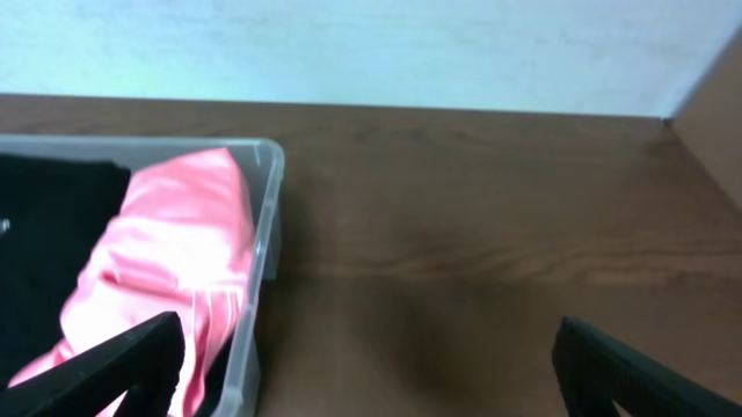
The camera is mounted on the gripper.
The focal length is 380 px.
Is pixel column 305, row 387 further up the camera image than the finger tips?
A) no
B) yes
A
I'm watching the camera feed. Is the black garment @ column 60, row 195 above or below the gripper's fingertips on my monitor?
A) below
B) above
B
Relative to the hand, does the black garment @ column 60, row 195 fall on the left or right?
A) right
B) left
B
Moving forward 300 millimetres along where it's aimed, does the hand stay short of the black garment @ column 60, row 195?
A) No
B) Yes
A
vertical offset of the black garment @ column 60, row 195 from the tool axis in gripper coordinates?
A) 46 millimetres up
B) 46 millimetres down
B
